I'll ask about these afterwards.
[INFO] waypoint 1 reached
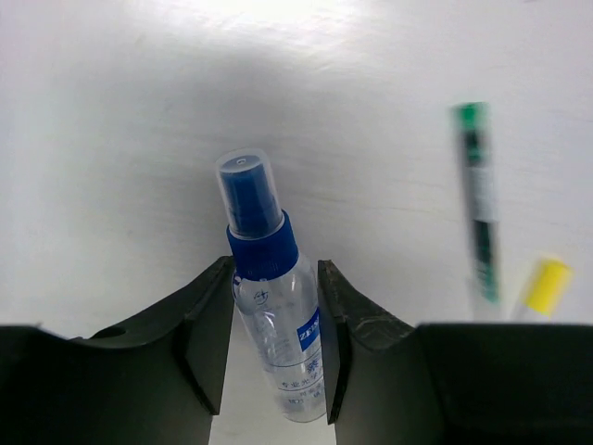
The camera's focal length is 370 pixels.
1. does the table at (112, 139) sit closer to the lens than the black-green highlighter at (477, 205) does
Yes
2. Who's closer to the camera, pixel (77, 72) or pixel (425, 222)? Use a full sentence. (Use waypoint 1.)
Of pixel (77, 72) and pixel (425, 222), the camera is closer to pixel (77, 72).
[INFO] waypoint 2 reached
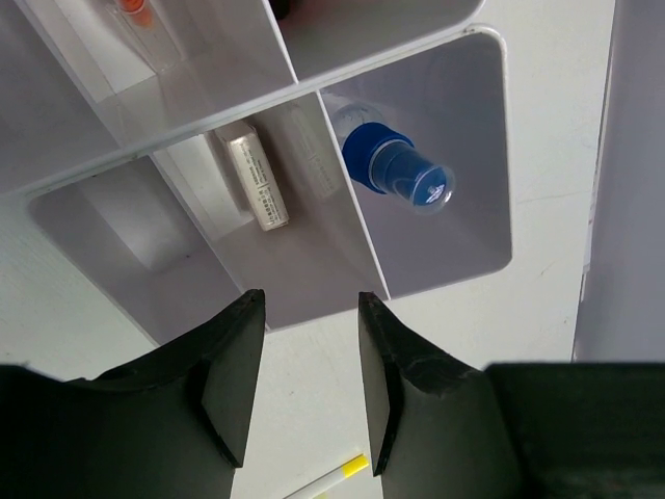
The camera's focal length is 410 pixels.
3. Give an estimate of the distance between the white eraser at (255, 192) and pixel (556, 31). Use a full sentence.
The distance of the white eraser at (255, 192) from pixel (556, 31) is about 25.4 cm.
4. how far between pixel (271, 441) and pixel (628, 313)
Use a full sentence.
Going straight from pixel (271, 441) to pixel (628, 313) covers 44.8 cm.
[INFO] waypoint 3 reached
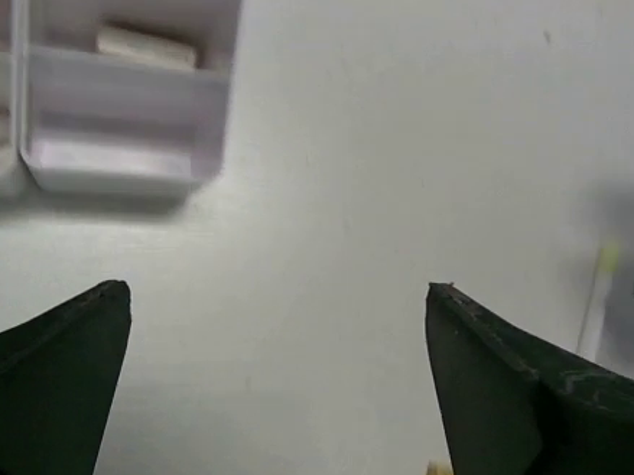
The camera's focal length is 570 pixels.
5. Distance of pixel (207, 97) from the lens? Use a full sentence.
Along the camera's viewing axis, pixel (207, 97) is 29.3 cm out.
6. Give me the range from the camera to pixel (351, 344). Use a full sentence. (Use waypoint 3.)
From where the picture was taken, pixel (351, 344) is about 38.4 cm away.
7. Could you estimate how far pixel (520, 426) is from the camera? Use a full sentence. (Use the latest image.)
The distance from the camera to pixel (520, 426) is 8.6 cm.
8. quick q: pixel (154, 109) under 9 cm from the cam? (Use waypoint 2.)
No
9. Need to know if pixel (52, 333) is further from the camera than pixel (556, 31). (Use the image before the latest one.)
No
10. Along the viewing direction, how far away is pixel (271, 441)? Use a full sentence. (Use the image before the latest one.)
Pixel (271, 441) lies at roughly 37.3 cm from the camera.
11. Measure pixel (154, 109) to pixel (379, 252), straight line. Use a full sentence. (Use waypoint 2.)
The Euclidean distance from pixel (154, 109) to pixel (379, 252) measures 10.6 cm.
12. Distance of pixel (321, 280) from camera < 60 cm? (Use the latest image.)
Yes
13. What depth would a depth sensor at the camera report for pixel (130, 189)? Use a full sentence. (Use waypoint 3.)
Pixel (130, 189) is at a depth of 31.3 cm.
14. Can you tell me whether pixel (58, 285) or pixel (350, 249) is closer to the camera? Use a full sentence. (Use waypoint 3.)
Comparing pixel (58, 285) with pixel (350, 249), the nearer to the camera is pixel (58, 285).
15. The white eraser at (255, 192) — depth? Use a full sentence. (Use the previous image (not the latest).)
The camera is separated from the white eraser at (255, 192) by 21.1 cm.
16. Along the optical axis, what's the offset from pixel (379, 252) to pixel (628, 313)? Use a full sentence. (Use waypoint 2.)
The camera's distance to pixel (628, 313) is greater than its distance to pixel (379, 252) by 31.0 cm.
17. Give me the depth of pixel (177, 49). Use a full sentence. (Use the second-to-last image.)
Along the camera's viewing axis, pixel (177, 49) is 18.8 cm out.
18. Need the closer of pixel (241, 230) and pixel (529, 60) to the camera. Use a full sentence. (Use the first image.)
Of pixel (241, 230) and pixel (529, 60), the lower depth value goes to pixel (241, 230).
